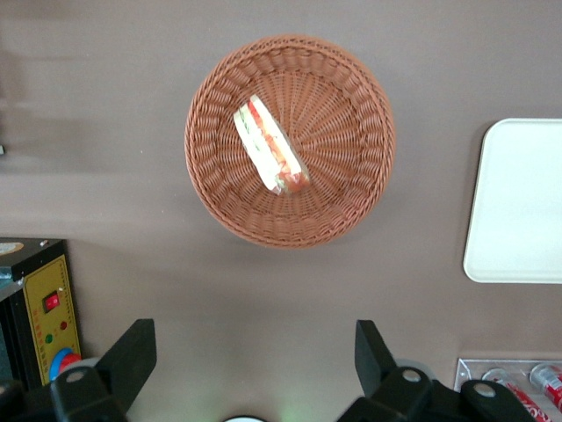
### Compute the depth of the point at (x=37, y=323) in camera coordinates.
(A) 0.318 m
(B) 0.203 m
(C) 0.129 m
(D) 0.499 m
(D) 0.499 m

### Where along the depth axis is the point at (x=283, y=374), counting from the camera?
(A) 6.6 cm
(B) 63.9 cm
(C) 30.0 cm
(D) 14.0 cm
(B) 63.9 cm

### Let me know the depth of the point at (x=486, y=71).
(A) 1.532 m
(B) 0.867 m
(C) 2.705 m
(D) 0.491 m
(D) 0.491 m

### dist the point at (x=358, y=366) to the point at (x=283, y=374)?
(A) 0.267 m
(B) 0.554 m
(B) 0.554 m

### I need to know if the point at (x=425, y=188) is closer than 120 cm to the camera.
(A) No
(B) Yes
(B) Yes

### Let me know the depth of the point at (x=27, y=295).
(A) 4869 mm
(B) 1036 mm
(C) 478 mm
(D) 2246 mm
(C) 478 mm

